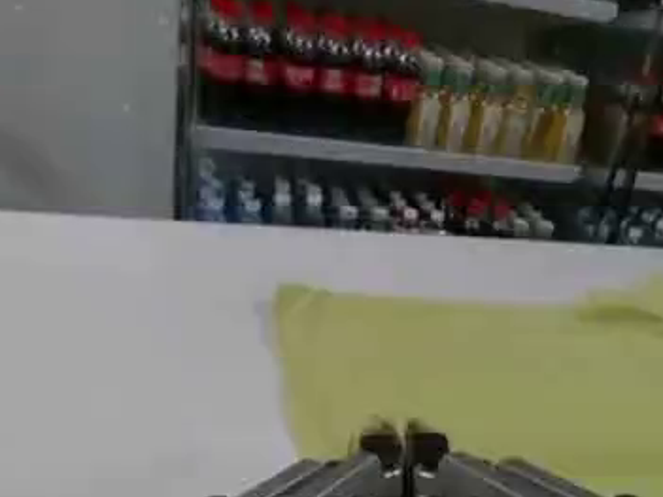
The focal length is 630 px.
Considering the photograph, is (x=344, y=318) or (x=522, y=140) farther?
(x=522, y=140)

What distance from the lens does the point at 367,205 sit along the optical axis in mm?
1463

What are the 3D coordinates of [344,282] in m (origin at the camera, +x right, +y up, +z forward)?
(0.011, -0.028, 0.507)

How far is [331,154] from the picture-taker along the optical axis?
1.327 meters

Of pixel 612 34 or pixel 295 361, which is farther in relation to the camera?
pixel 612 34

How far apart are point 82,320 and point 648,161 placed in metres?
1.504

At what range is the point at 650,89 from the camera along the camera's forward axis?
52.42 inches

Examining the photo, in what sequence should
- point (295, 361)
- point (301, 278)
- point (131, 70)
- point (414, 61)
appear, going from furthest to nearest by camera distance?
1. point (131, 70)
2. point (414, 61)
3. point (301, 278)
4. point (295, 361)

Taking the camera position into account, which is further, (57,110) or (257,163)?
(57,110)

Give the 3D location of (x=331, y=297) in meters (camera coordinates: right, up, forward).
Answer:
(0.001, -0.037, 0.468)

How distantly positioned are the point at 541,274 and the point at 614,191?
3.209 feet

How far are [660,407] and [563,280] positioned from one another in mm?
209

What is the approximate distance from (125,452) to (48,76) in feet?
5.458

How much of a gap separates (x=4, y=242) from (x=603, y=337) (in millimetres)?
469

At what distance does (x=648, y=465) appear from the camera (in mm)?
318

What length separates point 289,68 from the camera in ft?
4.210

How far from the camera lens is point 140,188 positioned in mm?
1864

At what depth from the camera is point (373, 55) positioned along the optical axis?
1.311 meters

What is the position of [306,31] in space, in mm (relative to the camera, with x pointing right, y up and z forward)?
(-48, 436, 1292)

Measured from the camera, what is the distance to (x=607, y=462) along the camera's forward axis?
0.320m

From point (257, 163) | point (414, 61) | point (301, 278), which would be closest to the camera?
point (301, 278)

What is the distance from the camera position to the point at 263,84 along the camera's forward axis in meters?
1.271

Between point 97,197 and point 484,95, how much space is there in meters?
1.137
